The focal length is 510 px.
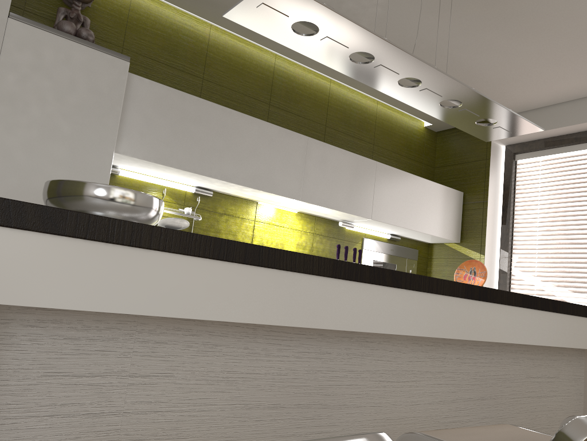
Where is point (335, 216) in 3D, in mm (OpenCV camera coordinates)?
(300, -31, 3670)

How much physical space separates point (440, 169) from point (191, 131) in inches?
101

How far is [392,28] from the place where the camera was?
10.0 feet

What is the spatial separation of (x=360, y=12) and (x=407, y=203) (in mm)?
1508

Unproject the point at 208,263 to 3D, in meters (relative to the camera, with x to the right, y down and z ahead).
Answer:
(-0.20, 0.10, 1.20)

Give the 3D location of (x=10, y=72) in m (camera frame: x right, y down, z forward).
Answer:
(-1.21, -0.64, 2.18)

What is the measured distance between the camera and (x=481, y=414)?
2.16m

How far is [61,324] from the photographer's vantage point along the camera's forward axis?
3.90 feet

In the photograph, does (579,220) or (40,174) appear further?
(579,220)

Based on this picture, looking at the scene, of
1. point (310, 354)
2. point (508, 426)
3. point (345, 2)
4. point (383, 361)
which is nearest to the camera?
point (508, 426)

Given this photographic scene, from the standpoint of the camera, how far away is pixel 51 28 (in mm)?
2285

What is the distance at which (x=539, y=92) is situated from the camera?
12.0 ft

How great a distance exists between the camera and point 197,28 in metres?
3.25

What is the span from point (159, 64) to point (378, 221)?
5.96ft

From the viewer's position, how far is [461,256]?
4.23m

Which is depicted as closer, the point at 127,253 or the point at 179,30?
the point at 127,253

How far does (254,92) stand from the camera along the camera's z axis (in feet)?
11.4

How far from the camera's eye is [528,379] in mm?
2400

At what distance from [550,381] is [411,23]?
2.08 m

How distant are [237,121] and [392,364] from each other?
1743 millimetres

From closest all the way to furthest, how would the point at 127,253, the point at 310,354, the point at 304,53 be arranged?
the point at 127,253 < the point at 310,354 < the point at 304,53

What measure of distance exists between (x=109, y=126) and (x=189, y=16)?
119 centimetres

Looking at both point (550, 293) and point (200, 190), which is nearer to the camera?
point (200, 190)
